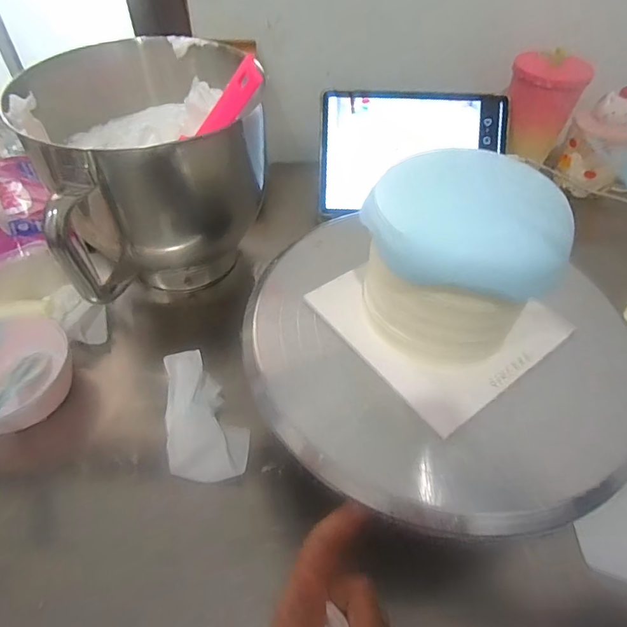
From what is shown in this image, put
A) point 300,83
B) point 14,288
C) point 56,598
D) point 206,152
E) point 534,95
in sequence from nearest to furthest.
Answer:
point 56,598 < point 206,152 < point 14,288 < point 534,95 < point 300,83

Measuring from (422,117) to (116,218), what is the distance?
426 mm

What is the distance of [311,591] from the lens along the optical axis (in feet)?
0.776

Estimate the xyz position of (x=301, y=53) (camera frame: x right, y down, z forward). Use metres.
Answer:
(-0.018, -0.374, 0.632)

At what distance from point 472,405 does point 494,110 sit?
0.480 m

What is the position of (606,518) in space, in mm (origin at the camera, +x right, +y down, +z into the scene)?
(259, 181, 390)

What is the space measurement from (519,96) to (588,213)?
0.204 meters

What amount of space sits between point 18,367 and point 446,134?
59.2cm

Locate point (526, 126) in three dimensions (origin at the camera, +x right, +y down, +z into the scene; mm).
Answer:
(288, -253, 597)

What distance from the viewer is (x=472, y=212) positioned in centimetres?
24.7

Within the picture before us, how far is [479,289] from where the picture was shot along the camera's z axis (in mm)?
244

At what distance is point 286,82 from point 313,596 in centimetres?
64.5

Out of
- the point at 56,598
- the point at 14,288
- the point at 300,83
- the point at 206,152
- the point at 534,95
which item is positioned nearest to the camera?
the point at 56,598

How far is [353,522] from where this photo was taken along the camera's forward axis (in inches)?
10.36

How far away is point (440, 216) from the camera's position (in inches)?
9.82

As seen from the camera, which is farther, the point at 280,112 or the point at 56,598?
the point at 280,112

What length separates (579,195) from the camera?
652 millimetres

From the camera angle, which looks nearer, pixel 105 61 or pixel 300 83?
pixel 105 61

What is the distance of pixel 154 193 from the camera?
43.2cm

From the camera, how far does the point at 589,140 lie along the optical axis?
2.050 ft

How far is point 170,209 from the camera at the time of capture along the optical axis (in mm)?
448

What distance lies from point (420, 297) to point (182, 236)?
0.991 feet

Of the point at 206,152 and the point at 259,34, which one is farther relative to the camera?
the point at 259,34
